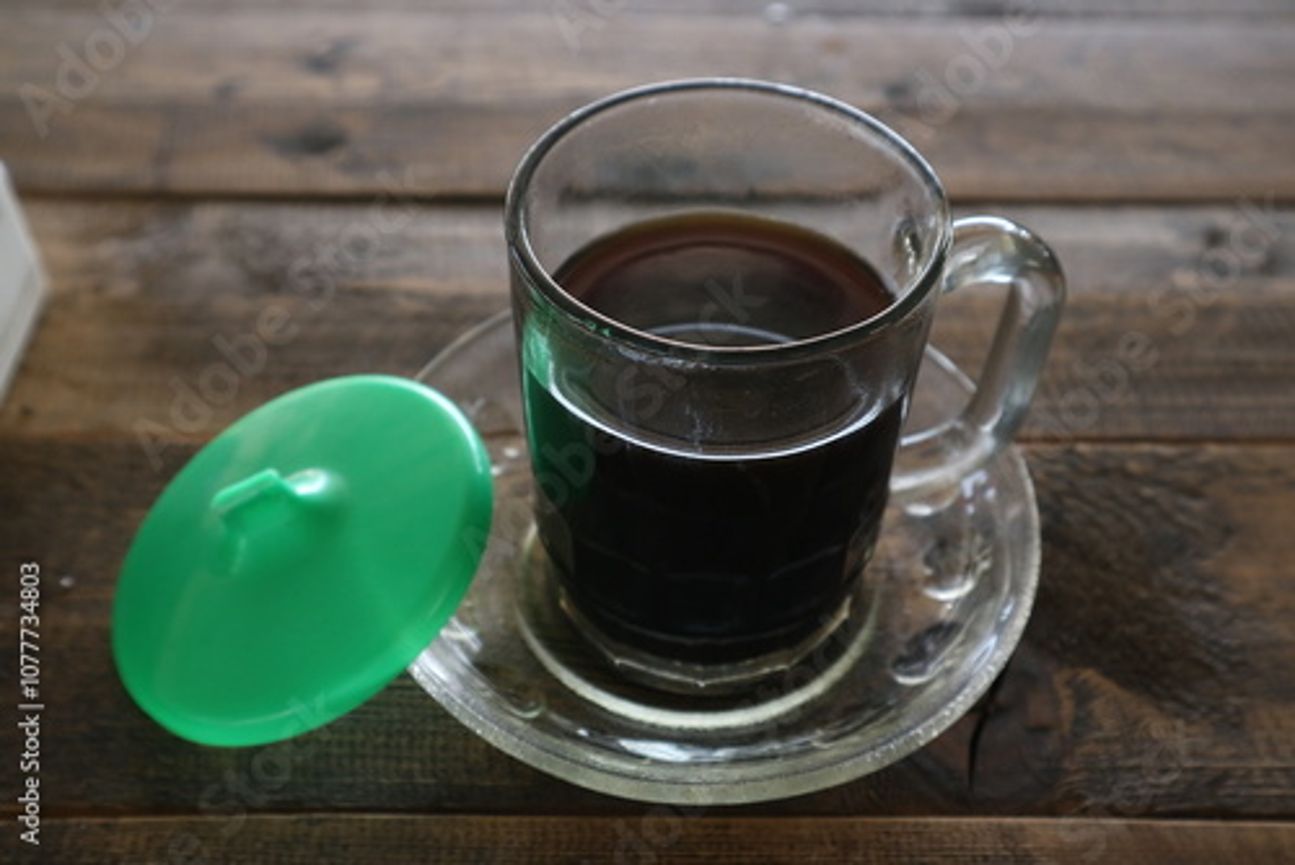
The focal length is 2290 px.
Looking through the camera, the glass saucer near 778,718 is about 45.8 centimeters away.
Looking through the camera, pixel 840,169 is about 46.3 centimeters away.
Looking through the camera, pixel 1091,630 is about 47.9 centimeters away.
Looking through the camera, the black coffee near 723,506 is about 43.0 centimeters away.
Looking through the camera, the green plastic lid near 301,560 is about 44.5 centimeters away.
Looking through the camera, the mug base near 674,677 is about 46.7 centimeters away.
